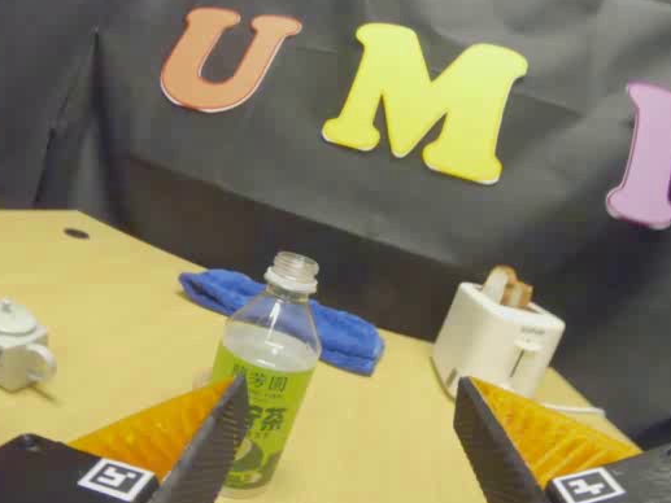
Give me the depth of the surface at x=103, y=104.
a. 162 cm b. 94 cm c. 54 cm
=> b.
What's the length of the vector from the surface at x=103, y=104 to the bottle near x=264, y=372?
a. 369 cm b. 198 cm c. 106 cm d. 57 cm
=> c.
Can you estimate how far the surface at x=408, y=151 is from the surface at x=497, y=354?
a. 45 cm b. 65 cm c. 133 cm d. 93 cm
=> a.
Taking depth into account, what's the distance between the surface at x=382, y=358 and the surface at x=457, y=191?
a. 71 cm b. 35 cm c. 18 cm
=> b.
